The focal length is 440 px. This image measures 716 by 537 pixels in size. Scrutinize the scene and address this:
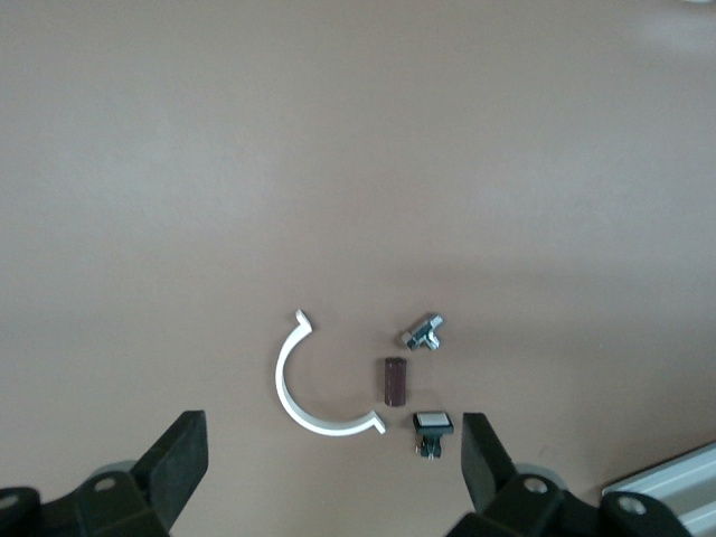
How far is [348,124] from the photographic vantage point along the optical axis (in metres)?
0.552

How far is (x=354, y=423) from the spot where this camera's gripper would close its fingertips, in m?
0.452

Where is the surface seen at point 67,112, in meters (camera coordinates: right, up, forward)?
(-0.357, 0.195, 0.522)

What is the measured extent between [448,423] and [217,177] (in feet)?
1.452

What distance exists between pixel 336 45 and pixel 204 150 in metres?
0.211

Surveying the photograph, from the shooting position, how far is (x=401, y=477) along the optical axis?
2.032ft

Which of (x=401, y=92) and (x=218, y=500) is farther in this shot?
(x=218, y=500)

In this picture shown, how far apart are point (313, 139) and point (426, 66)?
0.565 feet

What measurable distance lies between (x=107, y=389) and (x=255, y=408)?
19.4 centimetres

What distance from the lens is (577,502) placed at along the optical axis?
10.8 cm

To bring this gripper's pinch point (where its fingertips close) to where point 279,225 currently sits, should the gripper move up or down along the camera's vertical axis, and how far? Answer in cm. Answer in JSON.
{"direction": "up", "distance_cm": 12.4}

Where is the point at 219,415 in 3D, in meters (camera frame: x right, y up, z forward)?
(-0.192, -0.193, 0.585)

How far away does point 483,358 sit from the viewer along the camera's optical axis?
60.8 cm

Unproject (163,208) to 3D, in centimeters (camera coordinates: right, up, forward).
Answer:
(-25.0, 8.2, 54.6)

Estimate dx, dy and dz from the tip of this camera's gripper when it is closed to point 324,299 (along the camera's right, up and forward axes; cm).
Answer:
(-3.8, 2.8, 41.3)

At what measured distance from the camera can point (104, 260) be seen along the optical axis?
0.547m

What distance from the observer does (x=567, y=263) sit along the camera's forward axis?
601mm

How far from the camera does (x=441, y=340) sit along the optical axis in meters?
0.599

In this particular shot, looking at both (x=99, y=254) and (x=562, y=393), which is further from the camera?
(x=562, y=393)

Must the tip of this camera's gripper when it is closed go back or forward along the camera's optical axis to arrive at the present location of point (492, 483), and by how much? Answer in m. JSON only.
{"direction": "back", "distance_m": 0.047}

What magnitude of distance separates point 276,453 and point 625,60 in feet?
2.335

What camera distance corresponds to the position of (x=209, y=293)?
0.564 meters

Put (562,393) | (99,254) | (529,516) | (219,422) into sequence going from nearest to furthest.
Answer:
(529,516)
(99,254)
(219,422)
(562,393)

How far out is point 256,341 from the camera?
577 millimetres

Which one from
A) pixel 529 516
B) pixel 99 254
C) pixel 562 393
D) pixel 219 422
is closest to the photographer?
pixel 529 516

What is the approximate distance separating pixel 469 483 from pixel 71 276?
575 mm
